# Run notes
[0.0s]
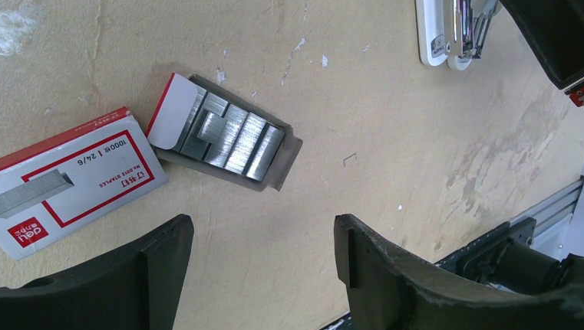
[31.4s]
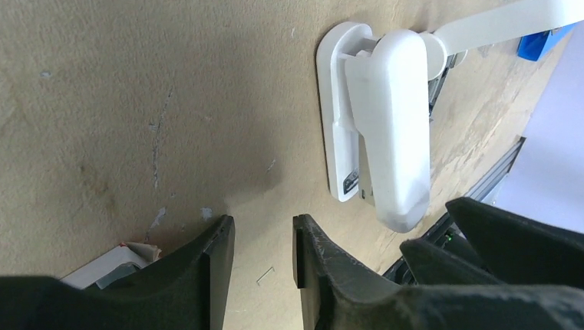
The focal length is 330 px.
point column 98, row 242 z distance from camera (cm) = 11.0
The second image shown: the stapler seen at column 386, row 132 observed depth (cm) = 13.6
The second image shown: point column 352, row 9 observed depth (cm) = 14.6
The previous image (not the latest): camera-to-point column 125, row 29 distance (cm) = 14.3
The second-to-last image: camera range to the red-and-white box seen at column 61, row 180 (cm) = 13.2
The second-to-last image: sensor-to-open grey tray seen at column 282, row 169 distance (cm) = 20.3
